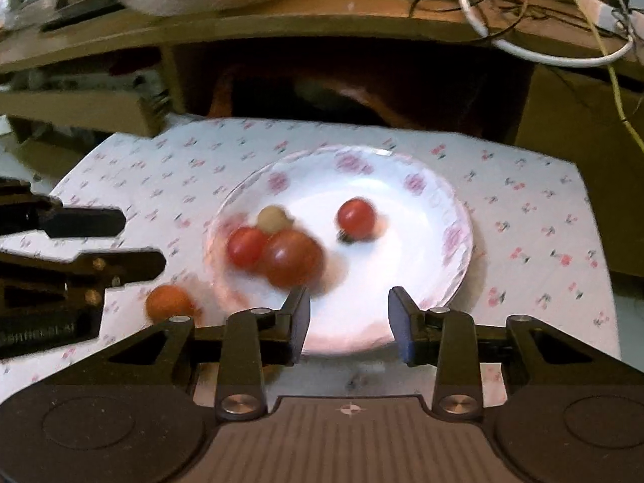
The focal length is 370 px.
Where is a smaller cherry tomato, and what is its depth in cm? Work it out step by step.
Location: (247, 248)
Opposite edges: (234, 269), (254, 227)
Apparent size = √((254 − 234)² + (269 − 227)²) = 47 px
Actual size ≈ 3.3 cm
Distance = focal length × actual size / apparent size = 370 × 3.3 / 47 = 26.0 cm
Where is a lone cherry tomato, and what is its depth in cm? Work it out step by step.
Location: (356, 218)
Opposite edges: (357, 197), (357, 241)
Apparent size = 241 − 197 = 44 px
Actual size ≈ 3.2 cm
Distance = focal length × actual size / apparent size = 370 × 3.2 / 44 = 26.9 cm
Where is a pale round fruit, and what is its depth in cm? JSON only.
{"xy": [273, 218], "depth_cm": 26.9}
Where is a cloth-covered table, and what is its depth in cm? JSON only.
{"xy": [541, 212], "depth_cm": 29.6}
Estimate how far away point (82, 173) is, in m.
0.367
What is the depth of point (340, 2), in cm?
34.7
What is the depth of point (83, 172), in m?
0.369
